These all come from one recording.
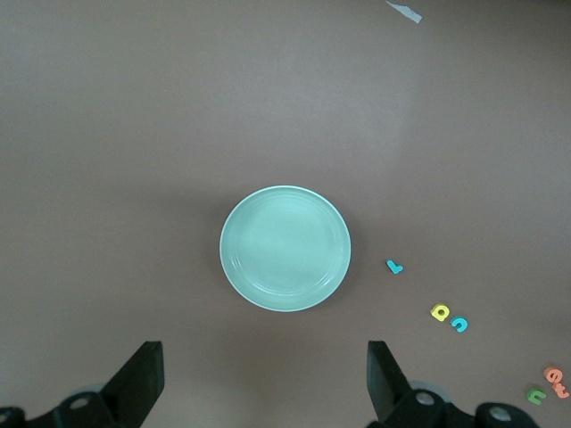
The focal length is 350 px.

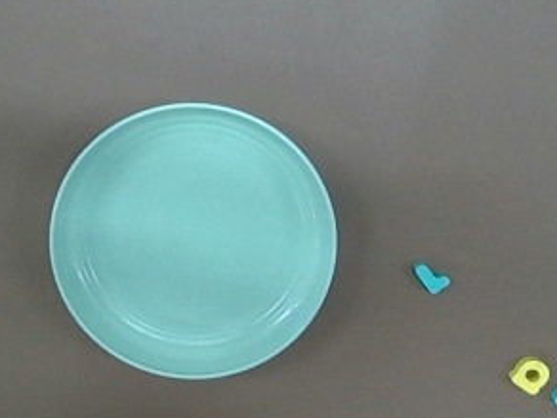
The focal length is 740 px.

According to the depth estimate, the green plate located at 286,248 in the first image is 54 cm from the camera.
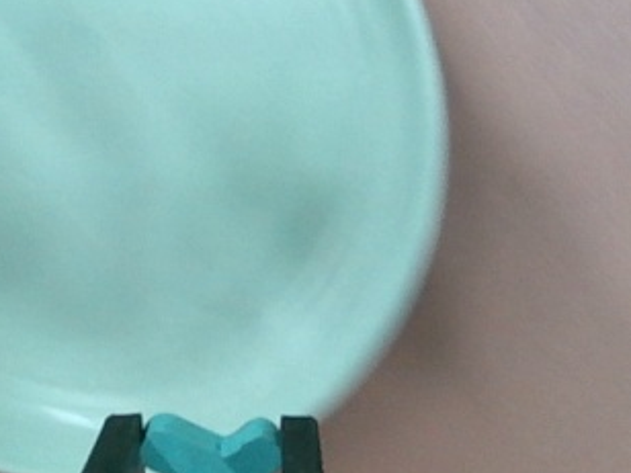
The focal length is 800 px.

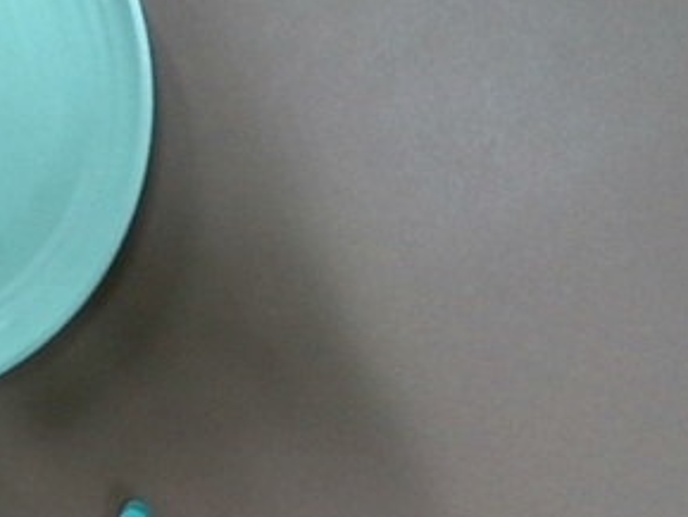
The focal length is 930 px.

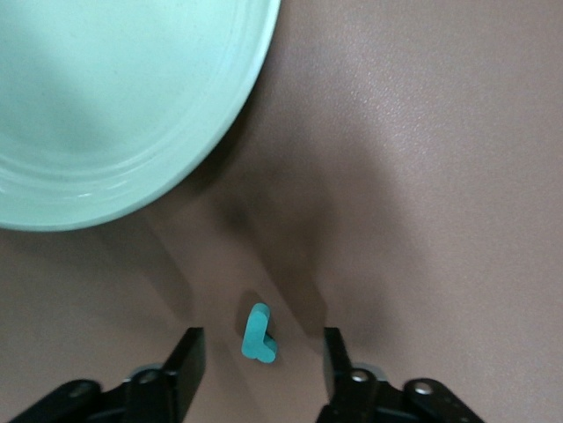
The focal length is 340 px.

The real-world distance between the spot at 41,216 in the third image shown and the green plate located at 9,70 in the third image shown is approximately 4 cm.
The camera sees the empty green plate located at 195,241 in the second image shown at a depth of 53 cm.
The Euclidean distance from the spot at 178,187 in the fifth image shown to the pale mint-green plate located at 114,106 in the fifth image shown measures 4 cm.
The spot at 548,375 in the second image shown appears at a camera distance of 57 cm.
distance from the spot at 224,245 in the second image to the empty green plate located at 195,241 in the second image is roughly 2 cm
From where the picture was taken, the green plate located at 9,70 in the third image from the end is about 21 cm away.
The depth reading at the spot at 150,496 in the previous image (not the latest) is 32 cm.
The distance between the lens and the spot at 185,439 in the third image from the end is 15 cm.
